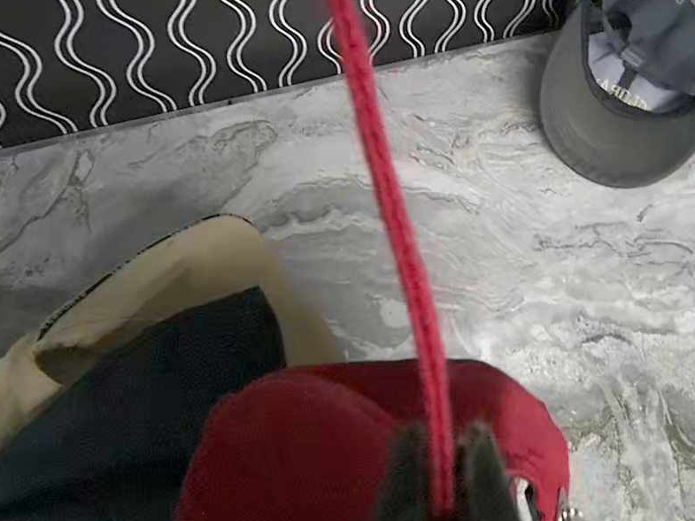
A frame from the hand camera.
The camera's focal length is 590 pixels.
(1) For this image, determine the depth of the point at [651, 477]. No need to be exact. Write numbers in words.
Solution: Four hundred fifteen millimetres
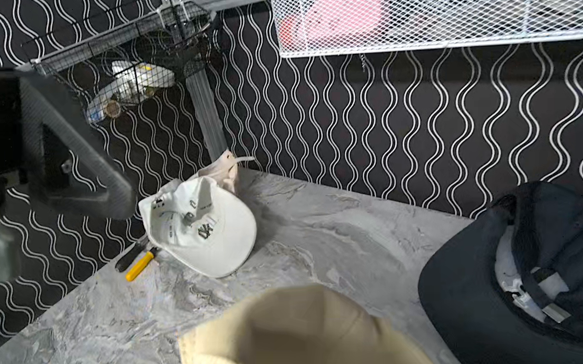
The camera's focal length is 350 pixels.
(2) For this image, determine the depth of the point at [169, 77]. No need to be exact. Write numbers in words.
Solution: Seven hundred sixteen millimetres
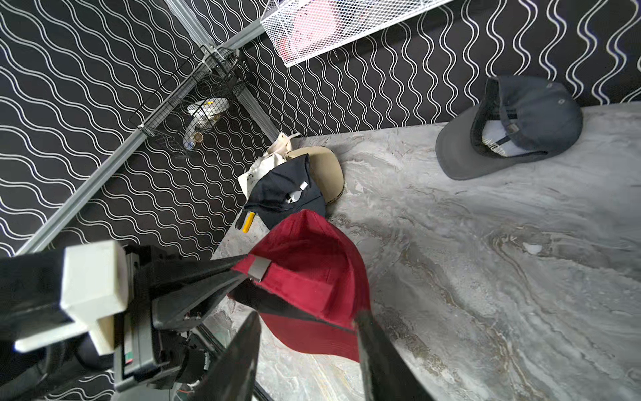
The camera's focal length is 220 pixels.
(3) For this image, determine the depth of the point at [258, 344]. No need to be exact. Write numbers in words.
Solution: Ninety-three millimetres
